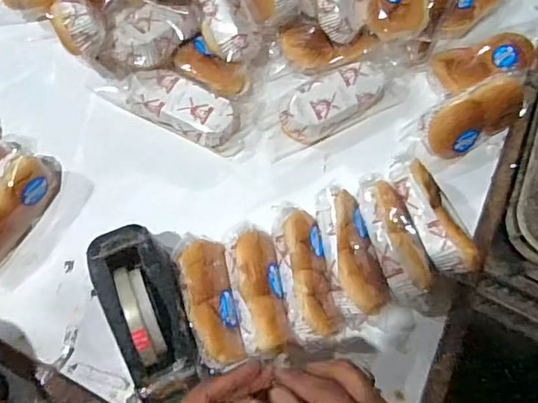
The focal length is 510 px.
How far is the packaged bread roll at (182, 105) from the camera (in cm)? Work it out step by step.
Edges: (128, 80), (238, 134)
Physical size ≈ 15.7 cm
Size in the image = √((238 − 128)² + (134 − 80)²) = 123 px
Depth = focal length × physical size ÷ size in the image = 510 × 15.7 ÷ 123 = 65.1 cm
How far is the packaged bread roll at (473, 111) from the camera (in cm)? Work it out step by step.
Edges: (422, 143), (525, 80)
Physical size ≈ 15.6 cm
Size in the image = √((525 − 422)² + (143 − 80)²) = 121 px
Depth = focal length × physical size ÷ size in the image = 510 × 15.6 ÷ 121 = 65.8 cm
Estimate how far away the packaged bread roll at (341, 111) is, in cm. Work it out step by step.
Edges: (268, 154), (405, 83)
Physical size ≈ 20.1 cm
Size in the image = √((405 − 268)² + (154 − 83)²) = 154 px
Depth = focal length × physical size ÷ size in the image = 510 × 20.1 ÷ 154 = 66.6 cm
